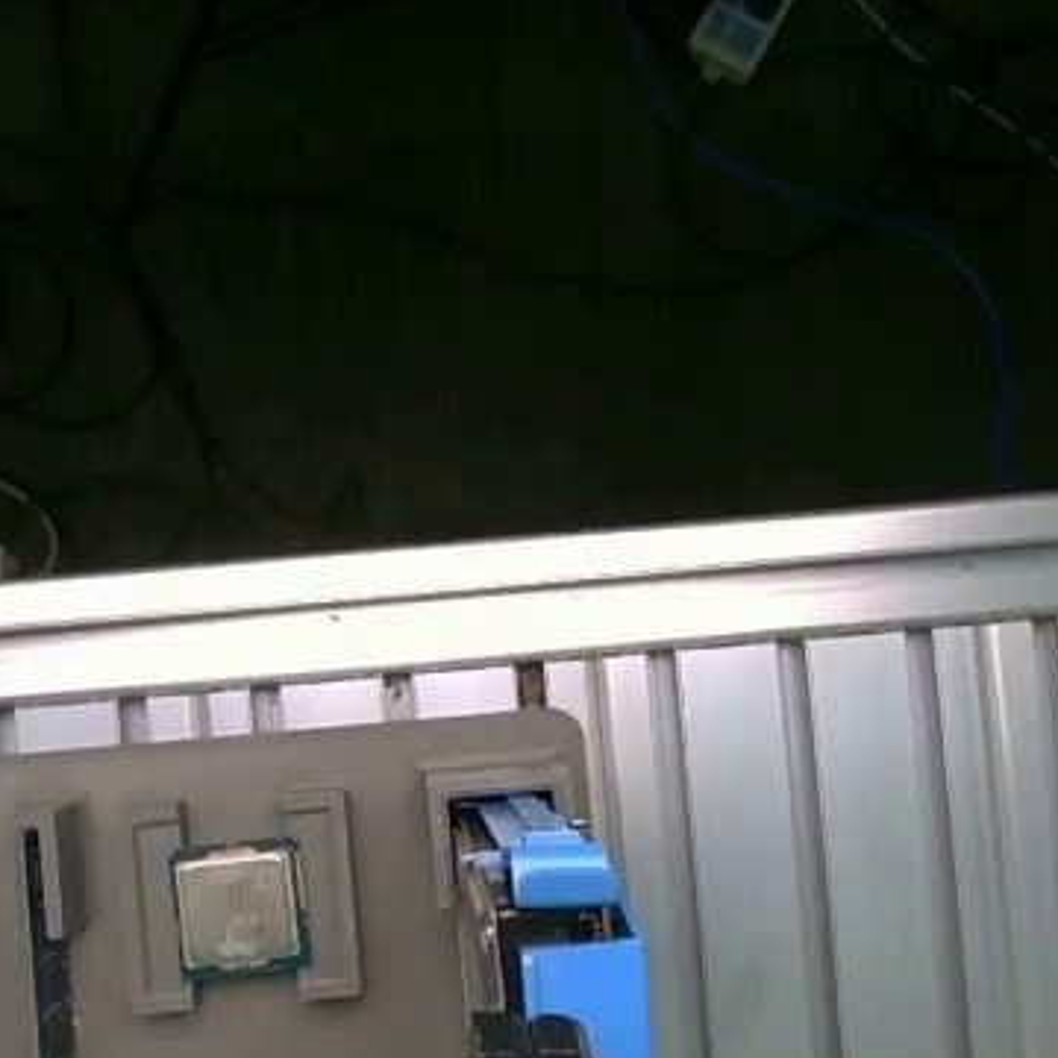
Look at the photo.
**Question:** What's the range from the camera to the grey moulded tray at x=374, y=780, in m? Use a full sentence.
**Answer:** The grey moulded tray at x=374, y=780 is at a depth of 0.340 meters.

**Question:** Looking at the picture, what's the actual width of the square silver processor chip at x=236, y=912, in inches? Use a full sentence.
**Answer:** To grasp the square silver processor chip at x=236, y=912, the gripper must open about 1.4 inches.

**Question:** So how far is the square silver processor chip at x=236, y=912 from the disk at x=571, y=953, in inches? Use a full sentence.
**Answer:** The square silver processor chip at x=236, y=912 and the disk at x=571, y=953 sit about 6.3 inches from each other.

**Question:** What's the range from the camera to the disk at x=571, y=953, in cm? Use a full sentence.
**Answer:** In camera coordinates, the disk at x=571, y=953 has a depth of 19.0 centimeters.

